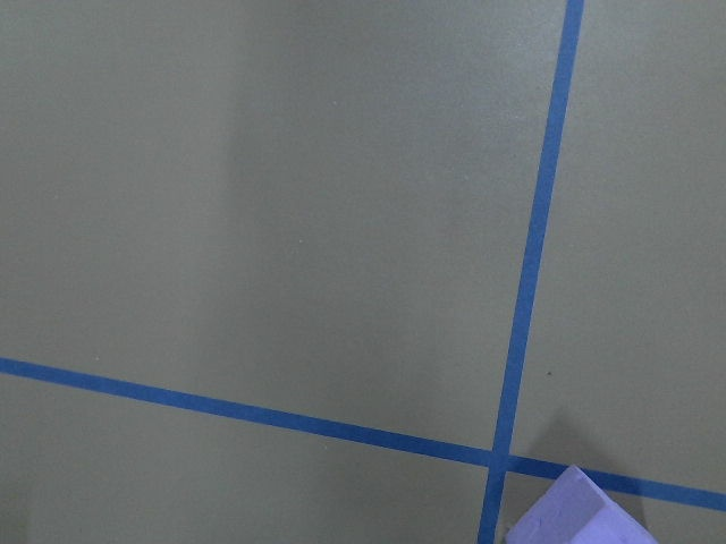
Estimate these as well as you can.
Let me know the depth of point 25,113. [inches] Answer: 13.8in
Has point 514,175 got more than 6.9in of space between it and the camera? Write 1 for yes and 0 for no. Answer: 1
17in: is point 213,298 farther than that from the camera? Write 1 for yes and 0 for no. Answer: 0
Checking: how far is point 418,414 from my camera right now (inches)? Answer: 12.6in
Please give distance of point 25,113 from point 213,298. [inches] Answer: 7.1in
Find the distance between point 283,203 and the camera. [inches] Answer: 13.0in
Calculate the distance from point 404,504 to point 418,414. [inches] Answer: 2.2in
